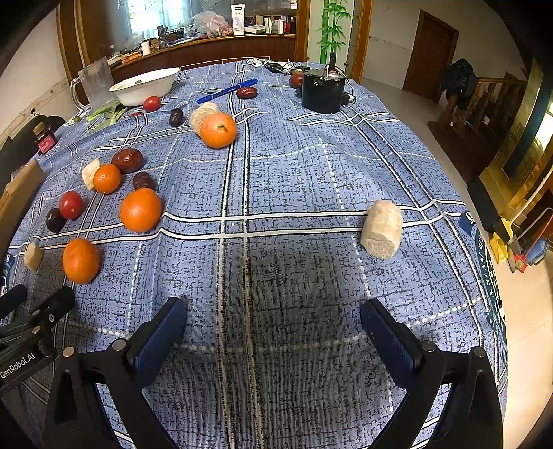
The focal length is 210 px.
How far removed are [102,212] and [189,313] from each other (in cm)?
14.0

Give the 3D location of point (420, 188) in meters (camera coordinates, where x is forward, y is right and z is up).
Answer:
(0.153, 0.131, 0.044)

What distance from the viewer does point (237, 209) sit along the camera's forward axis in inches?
5.96

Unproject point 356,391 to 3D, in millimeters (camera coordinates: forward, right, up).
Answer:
(84, 43, -80)

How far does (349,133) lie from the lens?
213 mm

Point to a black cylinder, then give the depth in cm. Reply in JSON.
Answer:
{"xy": [323, 91], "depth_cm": 21.6}

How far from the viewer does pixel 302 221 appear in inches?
5.71

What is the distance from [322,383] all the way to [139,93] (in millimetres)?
465

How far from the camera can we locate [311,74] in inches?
8.07

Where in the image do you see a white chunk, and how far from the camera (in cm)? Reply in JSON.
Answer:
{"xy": [382, 234], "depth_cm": 11.3}

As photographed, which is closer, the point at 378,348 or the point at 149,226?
the point at 378,348

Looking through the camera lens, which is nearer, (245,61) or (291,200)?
(291,200)

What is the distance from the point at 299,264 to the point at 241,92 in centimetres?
28.0

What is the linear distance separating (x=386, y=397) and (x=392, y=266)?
0.082m

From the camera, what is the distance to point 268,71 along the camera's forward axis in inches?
13.94

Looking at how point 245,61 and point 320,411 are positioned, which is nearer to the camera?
point 320,411

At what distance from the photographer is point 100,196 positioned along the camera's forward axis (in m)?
0.165

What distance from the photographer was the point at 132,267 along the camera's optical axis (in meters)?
0.125

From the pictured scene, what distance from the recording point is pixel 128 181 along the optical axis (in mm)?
175
